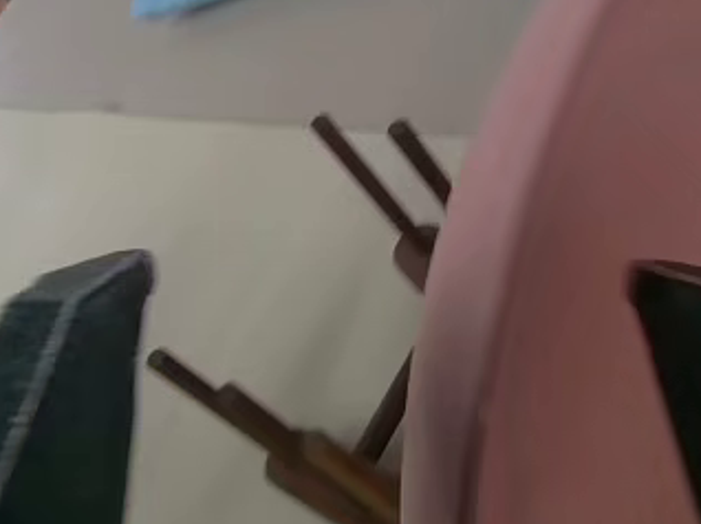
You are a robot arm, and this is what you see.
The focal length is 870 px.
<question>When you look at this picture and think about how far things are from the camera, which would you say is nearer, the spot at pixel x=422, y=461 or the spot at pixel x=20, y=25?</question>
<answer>The spot at pixel x=422, y=461</answer>
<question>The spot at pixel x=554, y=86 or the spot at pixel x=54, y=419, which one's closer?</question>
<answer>The spot at pixel x=54, y=419</answer>
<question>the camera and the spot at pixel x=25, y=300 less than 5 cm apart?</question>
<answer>No</answer>
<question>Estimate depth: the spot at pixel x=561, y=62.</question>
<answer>9.8 cm</answer>
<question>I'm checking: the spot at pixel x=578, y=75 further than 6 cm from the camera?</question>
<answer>Yes</answer>
